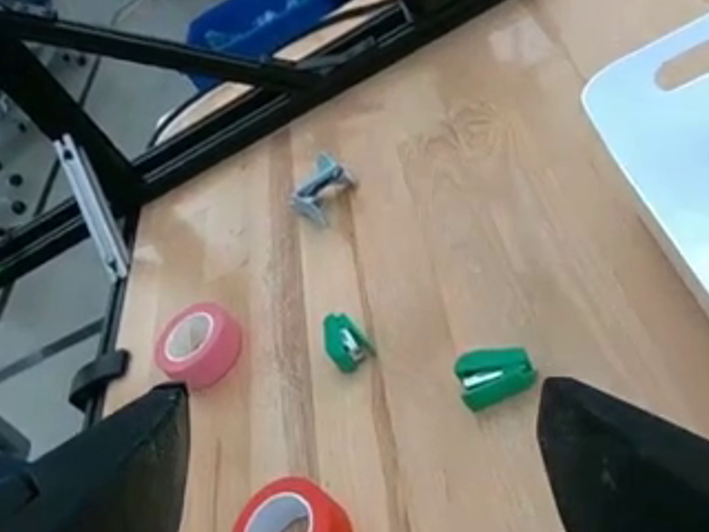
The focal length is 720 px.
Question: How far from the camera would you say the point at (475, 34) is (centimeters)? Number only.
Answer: 64.4

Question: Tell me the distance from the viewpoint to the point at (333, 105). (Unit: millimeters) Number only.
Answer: 690

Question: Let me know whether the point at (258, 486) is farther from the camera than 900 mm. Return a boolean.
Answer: False

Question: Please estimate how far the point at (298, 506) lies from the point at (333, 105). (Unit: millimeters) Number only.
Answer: 423

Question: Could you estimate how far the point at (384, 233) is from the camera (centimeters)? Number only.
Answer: 52.0

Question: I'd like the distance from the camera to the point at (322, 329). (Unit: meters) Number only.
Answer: 0.484

